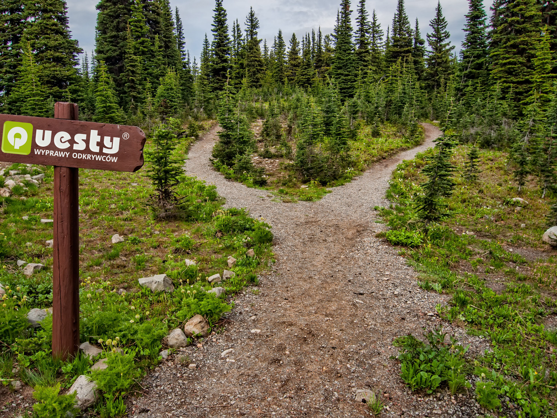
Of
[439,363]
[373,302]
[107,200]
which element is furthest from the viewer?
[107,200]

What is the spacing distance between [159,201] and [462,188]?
53.5 ft

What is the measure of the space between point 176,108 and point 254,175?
20.1 meters

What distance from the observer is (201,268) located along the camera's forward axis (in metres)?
7.91

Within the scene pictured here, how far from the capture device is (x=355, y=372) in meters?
4.63

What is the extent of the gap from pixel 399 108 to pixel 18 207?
3651 centimetres

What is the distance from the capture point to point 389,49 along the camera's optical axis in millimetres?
53652

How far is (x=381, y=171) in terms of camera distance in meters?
22.0

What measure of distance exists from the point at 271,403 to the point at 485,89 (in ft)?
151

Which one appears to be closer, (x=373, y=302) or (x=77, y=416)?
(x=77, y=416)

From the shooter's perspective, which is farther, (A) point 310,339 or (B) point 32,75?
(B) point 32,75

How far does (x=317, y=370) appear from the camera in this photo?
4.67 metres

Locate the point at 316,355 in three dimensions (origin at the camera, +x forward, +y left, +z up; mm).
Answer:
(4999, -629, -2445)

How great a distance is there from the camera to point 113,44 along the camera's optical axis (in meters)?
38.5

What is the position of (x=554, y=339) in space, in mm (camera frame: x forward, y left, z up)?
(5473, -5008, -2374)

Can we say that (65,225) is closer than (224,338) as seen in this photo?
Yes

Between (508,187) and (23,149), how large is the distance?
2116 cm

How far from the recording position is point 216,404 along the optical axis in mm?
4036

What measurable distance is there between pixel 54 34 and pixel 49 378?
39.4m

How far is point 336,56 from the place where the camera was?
4295 centimetres

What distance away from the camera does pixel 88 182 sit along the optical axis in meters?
14.8

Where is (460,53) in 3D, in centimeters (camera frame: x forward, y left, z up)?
(4617, -2789, 2396)

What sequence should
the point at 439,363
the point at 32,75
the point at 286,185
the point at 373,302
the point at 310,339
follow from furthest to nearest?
the point at 32,75, the point at 286,185, the point at 373,302, the point at 310,339, the point at 439,363
